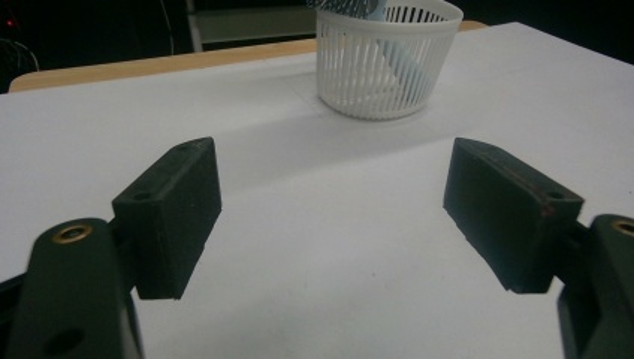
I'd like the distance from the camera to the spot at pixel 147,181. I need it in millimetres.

That's 79 millimetres.

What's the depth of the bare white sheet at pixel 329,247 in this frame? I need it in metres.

I'd say 0.21 metres.

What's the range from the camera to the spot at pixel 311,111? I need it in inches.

Maybe 13 inches.

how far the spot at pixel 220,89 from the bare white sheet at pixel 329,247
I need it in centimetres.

Somewhere around 23 centimetres.

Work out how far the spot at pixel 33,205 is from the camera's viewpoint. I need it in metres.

Around 0.21 metres.

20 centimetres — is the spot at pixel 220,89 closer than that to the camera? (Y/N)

N.

